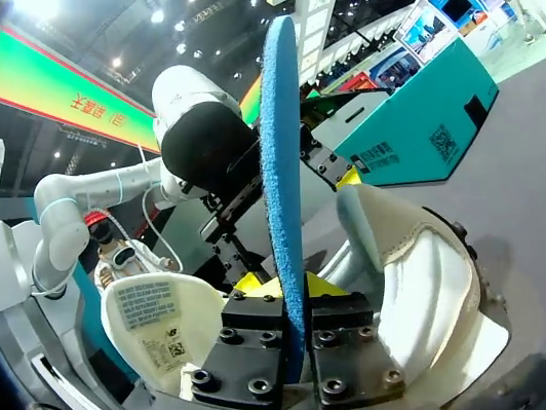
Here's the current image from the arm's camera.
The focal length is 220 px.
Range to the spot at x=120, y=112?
That's 4509 mm.
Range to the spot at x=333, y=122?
That's 2479 mm.
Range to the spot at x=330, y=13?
That's 5461 mm.
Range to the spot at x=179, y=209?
That's 2719 mm.
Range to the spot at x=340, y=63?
That's 6608 mm.
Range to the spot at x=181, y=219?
That's 2715 mm.
